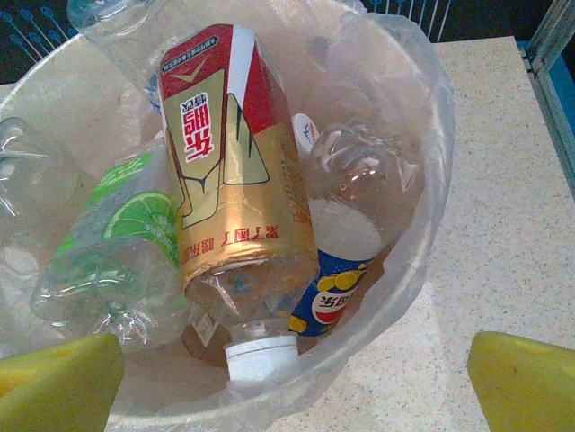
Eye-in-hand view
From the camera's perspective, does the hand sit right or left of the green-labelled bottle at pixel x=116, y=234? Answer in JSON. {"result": "right"}
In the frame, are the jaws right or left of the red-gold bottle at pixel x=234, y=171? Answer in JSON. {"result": "right"}
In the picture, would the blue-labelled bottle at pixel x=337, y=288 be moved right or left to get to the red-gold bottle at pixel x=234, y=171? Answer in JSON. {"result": "left"}
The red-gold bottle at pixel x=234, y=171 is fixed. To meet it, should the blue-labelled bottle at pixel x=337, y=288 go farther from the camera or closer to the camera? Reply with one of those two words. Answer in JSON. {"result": "closer"}
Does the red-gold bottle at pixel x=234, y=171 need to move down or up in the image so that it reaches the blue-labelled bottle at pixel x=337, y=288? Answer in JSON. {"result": "down"}
